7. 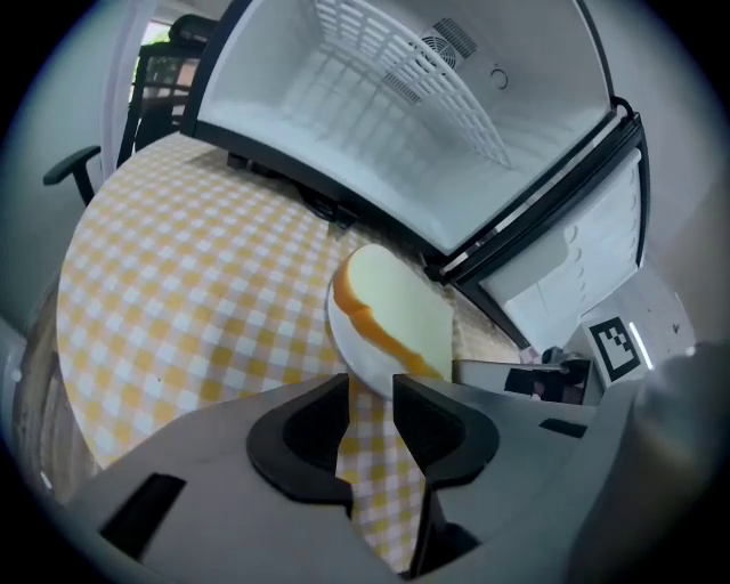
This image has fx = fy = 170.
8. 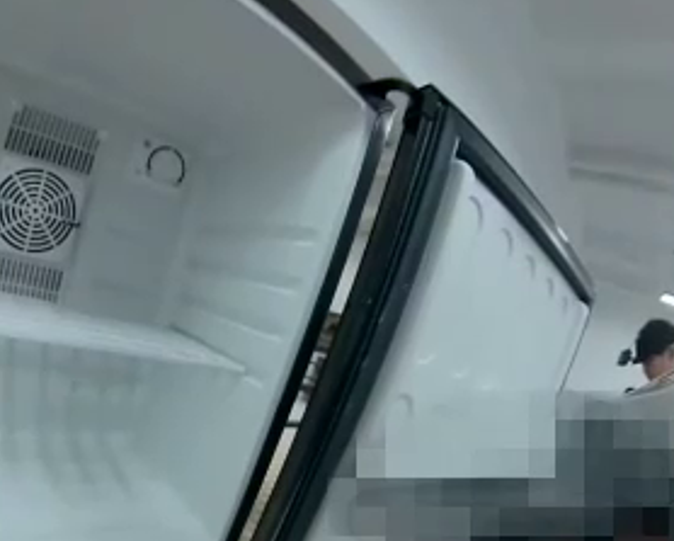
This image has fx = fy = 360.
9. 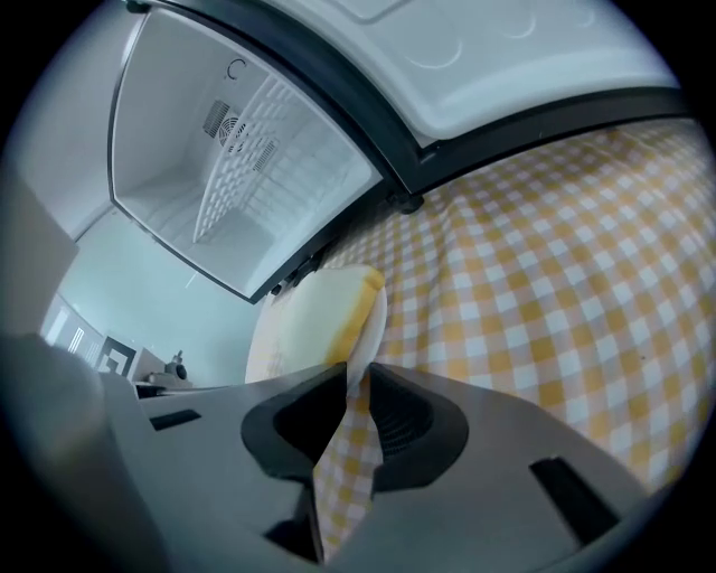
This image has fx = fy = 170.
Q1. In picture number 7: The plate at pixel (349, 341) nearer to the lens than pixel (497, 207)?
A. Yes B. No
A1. A.

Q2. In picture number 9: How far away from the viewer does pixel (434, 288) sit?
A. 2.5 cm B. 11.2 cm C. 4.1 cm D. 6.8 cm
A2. B.

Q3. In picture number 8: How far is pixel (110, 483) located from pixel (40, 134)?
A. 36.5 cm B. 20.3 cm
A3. A.

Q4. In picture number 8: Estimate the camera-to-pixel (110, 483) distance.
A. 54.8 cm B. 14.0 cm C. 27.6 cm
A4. C.

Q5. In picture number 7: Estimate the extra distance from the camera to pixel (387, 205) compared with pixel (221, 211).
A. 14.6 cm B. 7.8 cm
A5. B.

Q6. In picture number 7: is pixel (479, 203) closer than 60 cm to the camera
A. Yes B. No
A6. A.

